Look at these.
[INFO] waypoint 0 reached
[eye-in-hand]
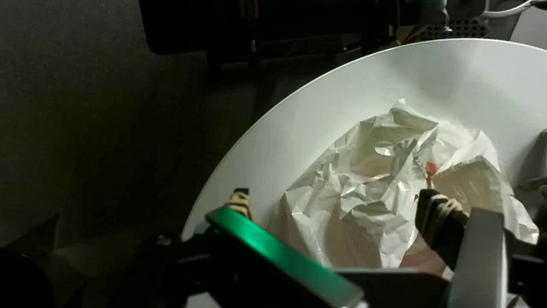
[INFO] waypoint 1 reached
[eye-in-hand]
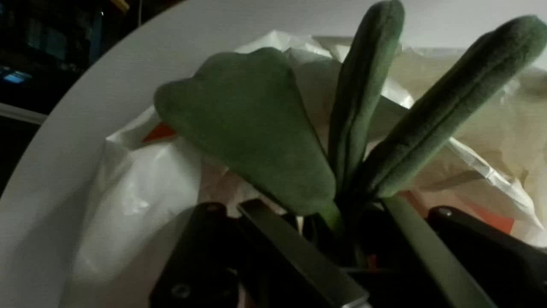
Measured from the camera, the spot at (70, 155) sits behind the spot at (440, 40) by 7 inches.
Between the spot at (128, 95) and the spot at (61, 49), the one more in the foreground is the spot at (128, 95).
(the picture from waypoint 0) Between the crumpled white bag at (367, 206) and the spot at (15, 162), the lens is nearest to the crumpled white bag at (367, 206).
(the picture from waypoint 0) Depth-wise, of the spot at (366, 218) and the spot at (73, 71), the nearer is the spot at (366, 218).
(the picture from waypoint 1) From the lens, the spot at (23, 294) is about 17 inches away.
